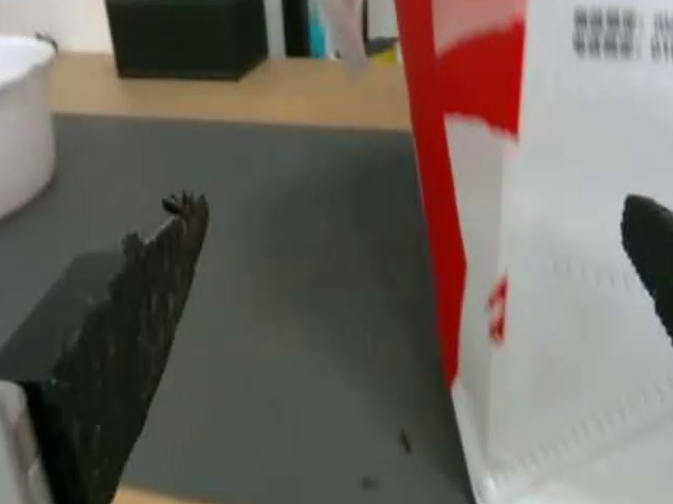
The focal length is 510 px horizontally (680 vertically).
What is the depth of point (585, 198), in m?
0.192
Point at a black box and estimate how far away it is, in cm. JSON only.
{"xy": [175, 30], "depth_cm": 74.3}
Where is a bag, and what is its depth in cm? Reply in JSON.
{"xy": [637, 14], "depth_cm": 17.2}
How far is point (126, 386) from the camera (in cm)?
8.9
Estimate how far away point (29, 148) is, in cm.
45.1
